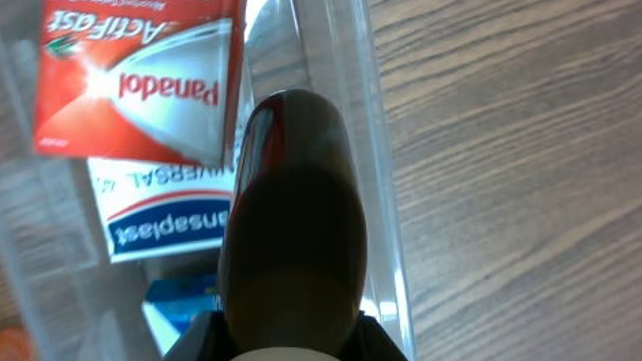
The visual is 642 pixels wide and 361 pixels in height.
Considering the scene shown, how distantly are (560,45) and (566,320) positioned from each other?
0.566 ft

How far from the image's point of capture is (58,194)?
232 millimetres

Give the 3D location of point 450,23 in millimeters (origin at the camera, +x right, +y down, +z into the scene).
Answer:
(67, -82, 238)

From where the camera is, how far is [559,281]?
0.289m

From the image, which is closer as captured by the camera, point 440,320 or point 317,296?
point 317,296

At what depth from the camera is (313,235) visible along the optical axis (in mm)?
94

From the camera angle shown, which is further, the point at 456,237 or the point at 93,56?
the point at 456,237

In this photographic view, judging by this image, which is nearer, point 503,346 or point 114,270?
point 114,270

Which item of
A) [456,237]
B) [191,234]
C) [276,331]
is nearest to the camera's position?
[276,331]

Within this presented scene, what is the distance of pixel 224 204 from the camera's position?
20.1cm

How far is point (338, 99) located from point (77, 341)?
21.1 cm

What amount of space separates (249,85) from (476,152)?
0.133 m

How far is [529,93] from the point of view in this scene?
25.4 centimetres

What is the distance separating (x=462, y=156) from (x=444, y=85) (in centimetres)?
4.2

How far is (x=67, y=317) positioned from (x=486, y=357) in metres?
0.265

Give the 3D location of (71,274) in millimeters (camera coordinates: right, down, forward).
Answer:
(-144, 54, 245)

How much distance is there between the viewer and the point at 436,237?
0.270 meters

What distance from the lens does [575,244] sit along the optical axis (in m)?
0.284

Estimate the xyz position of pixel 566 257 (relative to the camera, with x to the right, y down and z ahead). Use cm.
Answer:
(15.0, 4.8, 28.5)

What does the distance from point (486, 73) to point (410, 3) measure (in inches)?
2.24

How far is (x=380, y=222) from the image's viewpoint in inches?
10.34

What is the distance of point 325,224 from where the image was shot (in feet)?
0.318

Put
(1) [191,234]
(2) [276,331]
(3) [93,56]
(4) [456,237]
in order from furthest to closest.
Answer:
(4) [456,237], (1) [191,234], (3) [93,56], (2) [276,331]
